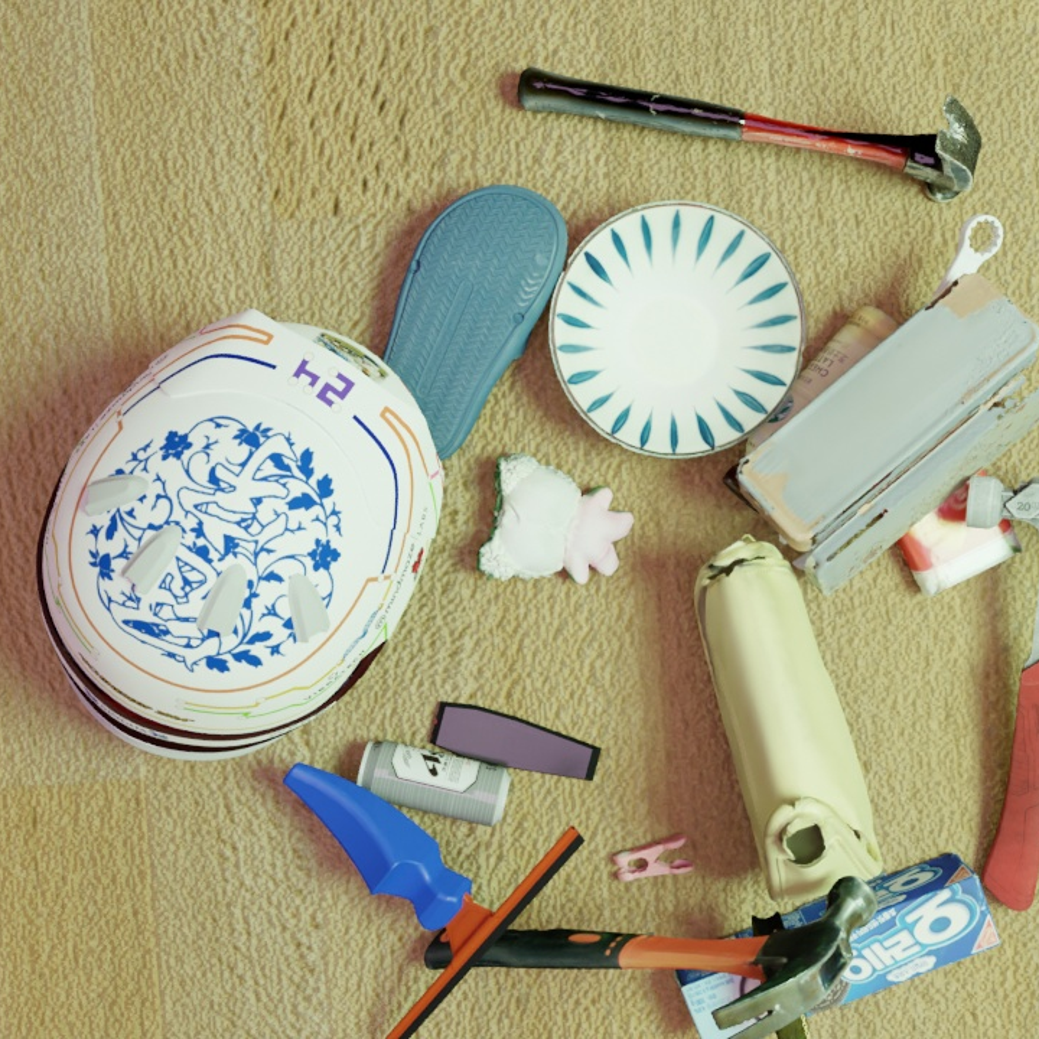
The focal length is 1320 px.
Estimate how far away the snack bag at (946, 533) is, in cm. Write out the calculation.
Edge pixels: (922, 593), (1002, 521)
True size ≈ 7.8 cm
Size in pixels = √((1002 − 922)² + (593 − 521)²) = 108 px
Depth = focal length × true size ÷ size in pixels = 1320 × 7.8 ÷ 108 = 95.3 cm
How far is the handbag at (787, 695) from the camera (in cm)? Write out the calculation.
Edge pixels: (732, 542), (827, 892)
True size ≈ 24.6 cm
Size in pixels = √((827 − 732)² + (892 − 542)²) = 363 px
Depth = focal length × true size ÷ size in pixels = 1320 × 24.6 ÷ 363 = 89.5 cm
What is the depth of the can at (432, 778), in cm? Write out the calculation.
Edge pixels: (360, 764), (507, 796)
True size ≈ 11.0 cm
Size in pixels = √((507 − 360)² + (796 − 764)²) = 150 px
Depth = focal length × true size ÷ size in pixels = 1320 × 11.0 ÷ 150 = 96.8 cm
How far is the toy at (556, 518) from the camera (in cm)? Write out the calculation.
Edge pixels: (494, 518), (633, 518)
True size ≈ 10.1 cm
Size in pixels = 633 − 494 = 139 px
Depth = focal length × true size ÷ size in pixels = 1320 × 10.1 ÷ 139 = 95.9 cm
